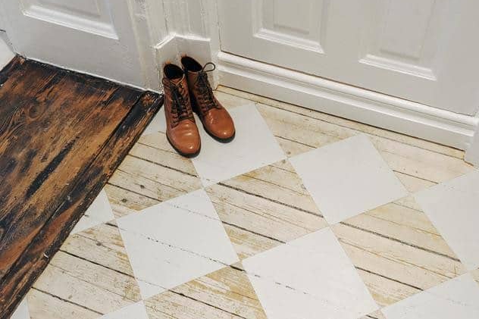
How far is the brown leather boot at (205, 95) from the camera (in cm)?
164.6
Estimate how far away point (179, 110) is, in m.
1.60
